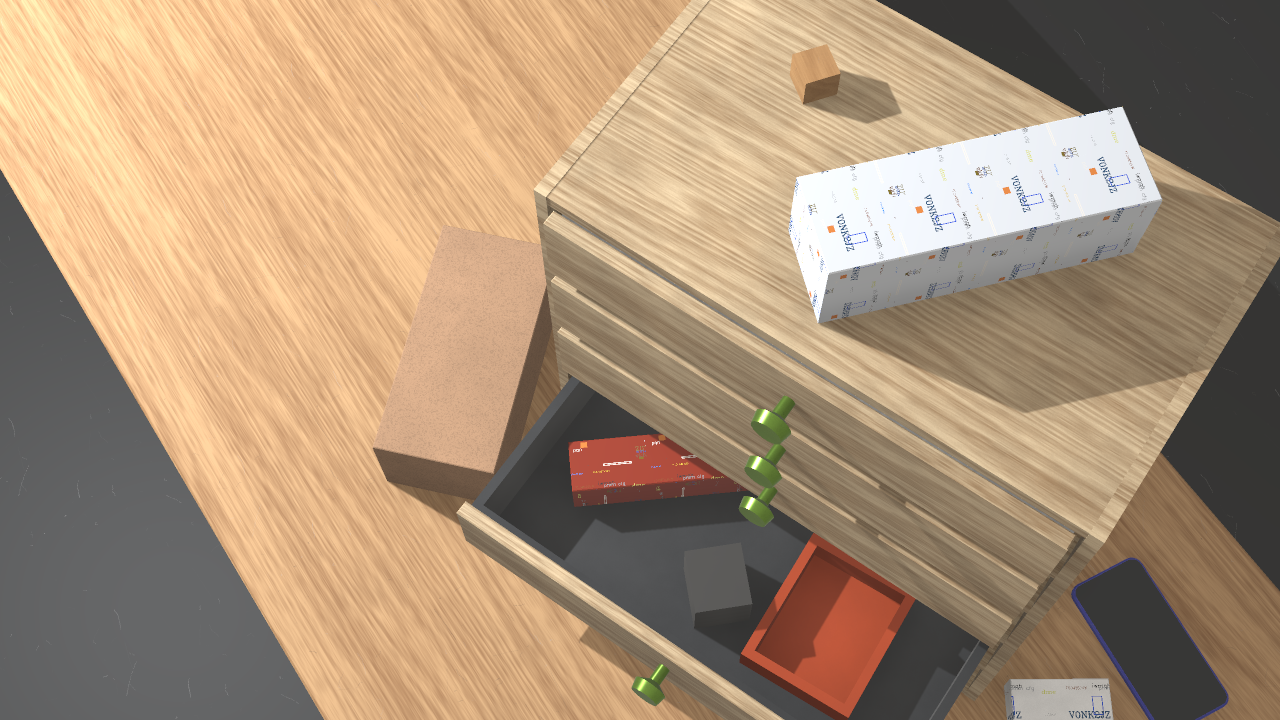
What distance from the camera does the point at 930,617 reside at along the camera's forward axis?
1.318 metres

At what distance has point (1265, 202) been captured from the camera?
257.2 cm

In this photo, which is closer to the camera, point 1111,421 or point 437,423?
point 1111,421

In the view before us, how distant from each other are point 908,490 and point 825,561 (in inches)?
10.68

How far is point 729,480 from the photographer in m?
1.336

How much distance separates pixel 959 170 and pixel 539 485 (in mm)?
506

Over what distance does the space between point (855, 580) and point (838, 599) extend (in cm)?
2.2

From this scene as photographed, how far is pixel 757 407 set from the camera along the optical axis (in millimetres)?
1132

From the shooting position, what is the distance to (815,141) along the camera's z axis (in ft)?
3.623

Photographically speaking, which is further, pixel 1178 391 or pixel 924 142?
pixel 924 142

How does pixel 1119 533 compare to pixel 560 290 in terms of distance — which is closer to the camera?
pixel 560 290

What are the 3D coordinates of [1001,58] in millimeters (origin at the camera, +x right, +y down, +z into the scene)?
(596, -497, 2687)

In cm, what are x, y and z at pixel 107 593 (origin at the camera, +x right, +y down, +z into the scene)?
(-76.1, 33.4, 232.9)

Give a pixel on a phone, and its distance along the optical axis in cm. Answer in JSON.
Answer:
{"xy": [1148, 644], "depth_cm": 140.0}

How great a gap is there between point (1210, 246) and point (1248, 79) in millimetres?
1756

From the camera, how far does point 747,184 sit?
109.1cm

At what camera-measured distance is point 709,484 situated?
1.340 metres

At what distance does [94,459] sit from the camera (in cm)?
241.3
